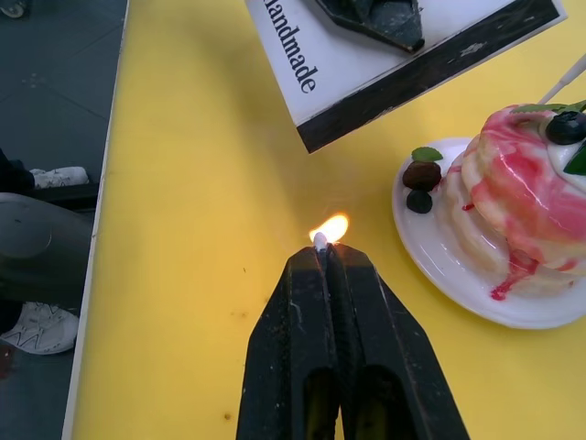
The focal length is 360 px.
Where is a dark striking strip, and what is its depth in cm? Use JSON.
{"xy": [507, 25], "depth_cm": 10.8}
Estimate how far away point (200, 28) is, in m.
0.278
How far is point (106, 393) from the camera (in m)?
0.146
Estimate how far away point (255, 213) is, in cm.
19.6
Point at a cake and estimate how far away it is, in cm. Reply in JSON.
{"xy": [511, 210], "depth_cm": 15.4}
